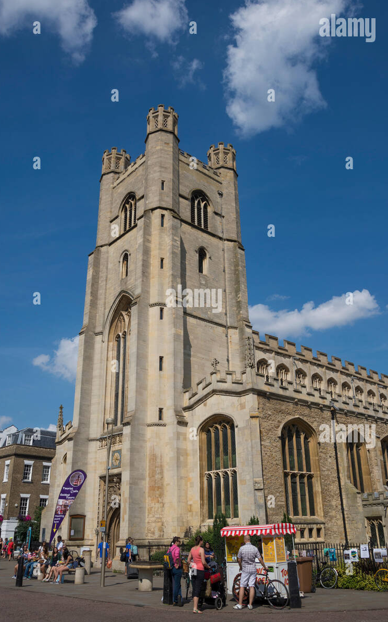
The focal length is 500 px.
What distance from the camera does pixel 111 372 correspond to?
3244 cm

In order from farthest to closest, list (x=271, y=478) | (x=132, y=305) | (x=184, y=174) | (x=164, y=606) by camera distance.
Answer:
(x=184, y=174), (x=132, y=305), (x=271, y=478), (x=164, y=606)

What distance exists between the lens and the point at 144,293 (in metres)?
29.4

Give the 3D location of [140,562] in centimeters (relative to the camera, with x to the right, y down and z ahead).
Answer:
(-179, 841, 1641)

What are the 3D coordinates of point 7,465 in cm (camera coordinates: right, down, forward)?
(-1768, 1466, 4685)

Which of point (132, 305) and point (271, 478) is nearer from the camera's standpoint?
point (271, 478)

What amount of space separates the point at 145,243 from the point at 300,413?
45.1 ft

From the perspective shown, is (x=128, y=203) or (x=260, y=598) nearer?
(x=260, y=598)

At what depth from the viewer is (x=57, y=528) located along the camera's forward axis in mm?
21022

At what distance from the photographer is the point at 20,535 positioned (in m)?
42.4

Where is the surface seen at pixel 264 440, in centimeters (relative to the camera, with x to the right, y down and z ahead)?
(329, 603, 2302)

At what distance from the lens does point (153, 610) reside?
37.5 feet

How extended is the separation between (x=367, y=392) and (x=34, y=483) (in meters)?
31.5

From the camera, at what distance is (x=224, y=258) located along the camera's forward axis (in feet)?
118

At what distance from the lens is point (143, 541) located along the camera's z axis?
23886mm

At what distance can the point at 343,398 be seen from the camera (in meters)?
28.7

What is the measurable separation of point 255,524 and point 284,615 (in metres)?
10.3

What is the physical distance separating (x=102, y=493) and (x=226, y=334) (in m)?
12.6

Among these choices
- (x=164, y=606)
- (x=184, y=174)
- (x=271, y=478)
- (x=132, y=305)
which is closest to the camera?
(x=164, y=606)

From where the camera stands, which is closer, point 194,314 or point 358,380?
point 194,314

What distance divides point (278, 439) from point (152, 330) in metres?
9.60

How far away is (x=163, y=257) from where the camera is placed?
101ft

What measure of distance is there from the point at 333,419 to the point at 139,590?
1506 cm
